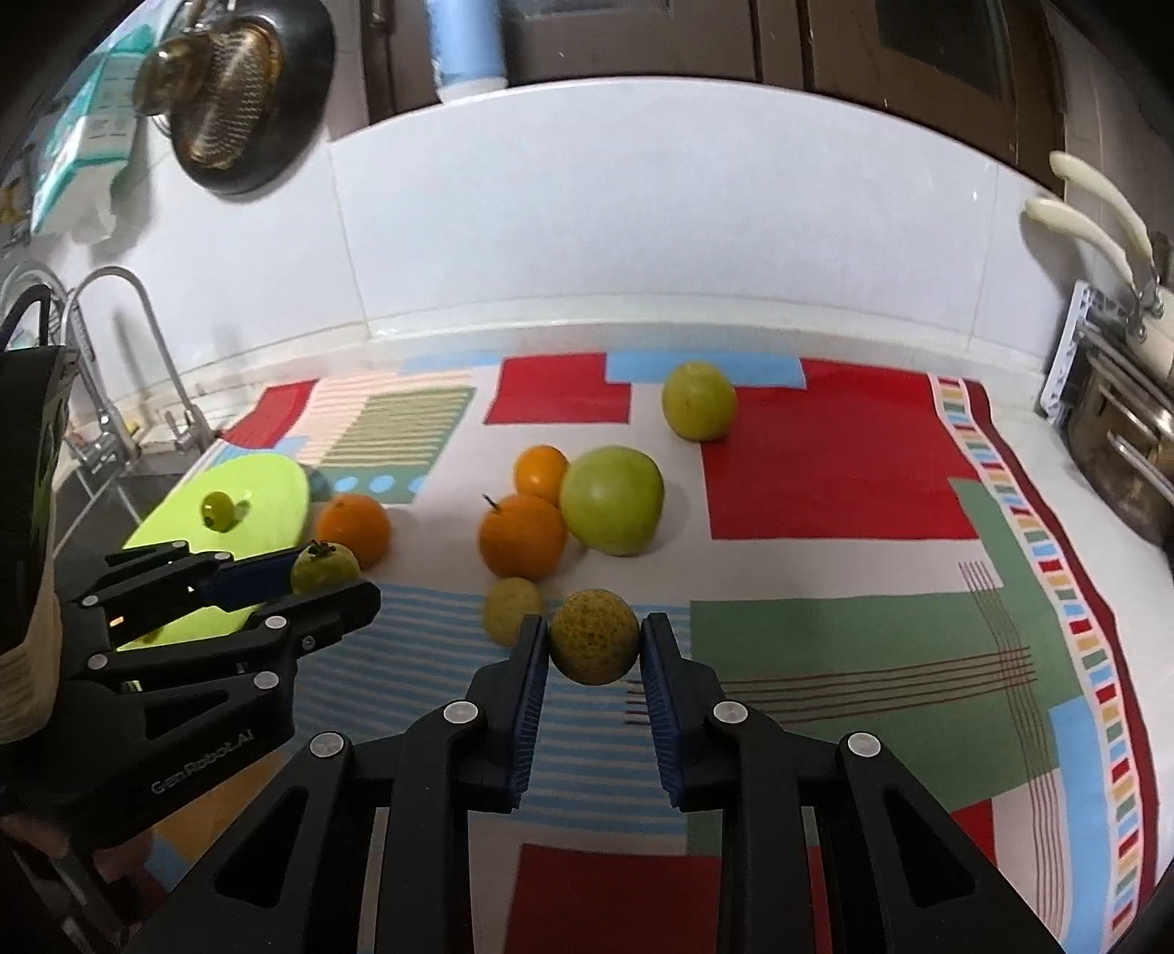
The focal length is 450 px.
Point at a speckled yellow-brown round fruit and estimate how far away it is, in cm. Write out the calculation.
Location: (593, 627)
Endpoints: (594, 589), (594, 685)
Apparent size = 685 - 589 = 96 px
True size: about 2.5 cm
Distance = focal length * true size / apparent size = 450 * 2.5 / 96 = 11.7 cm
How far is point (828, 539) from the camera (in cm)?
21.5
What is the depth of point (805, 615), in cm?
18.3
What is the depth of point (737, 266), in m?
0.313
